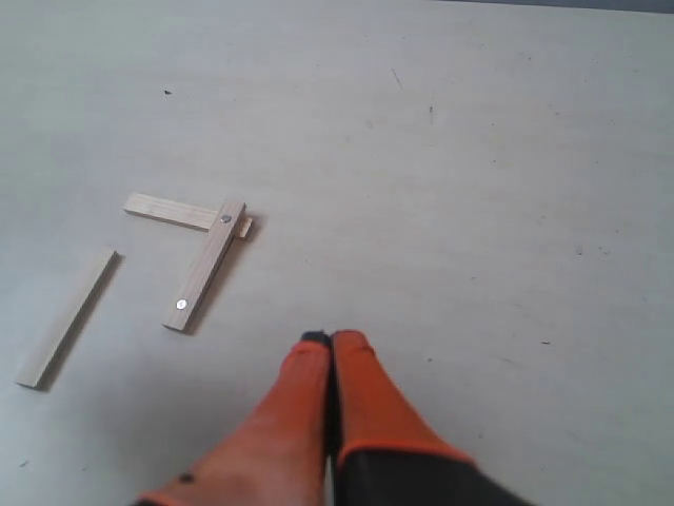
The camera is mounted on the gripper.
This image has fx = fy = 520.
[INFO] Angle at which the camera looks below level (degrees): 56
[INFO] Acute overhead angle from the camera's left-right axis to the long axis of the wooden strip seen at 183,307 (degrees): 71
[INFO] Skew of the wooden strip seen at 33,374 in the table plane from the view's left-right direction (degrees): 74
